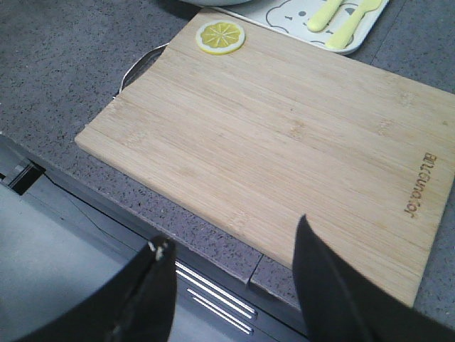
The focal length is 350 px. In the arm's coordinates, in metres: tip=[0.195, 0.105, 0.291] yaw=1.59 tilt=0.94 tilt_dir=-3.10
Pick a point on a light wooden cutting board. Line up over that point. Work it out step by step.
Light wooden cutting board: at (272, 132)
Spot straight below the gripper: (241, 334)
Error right in the picture ≈ 0.036 m
Error up in the picture ≈ 0.177 m
Picture right, in the arm's axes = (cos(yaw), sin(yaw)) = (cos(1.59), sin(1.59)) = (-0.019, 1.000)
Picture up, in the arm's axes = (-sin(yaw), cos(yaw)) = (-1.000, -0.019)
Move = error right × picture right + error up × picture up = 0.036 × (-0.019, 1.000) + 0.177 × (-1.000, -0.019) = (-0.178, 0.033) m
Target = tip + move = (0.195, 0.105) + (-0.178, 0.033) = (0.017, 0.138) m
Length of the move = √((-0.178)² + 0.033²) = 0.181 m
Lined up already (within 0.02 m)? 0.181 ≥ 0.02, so no
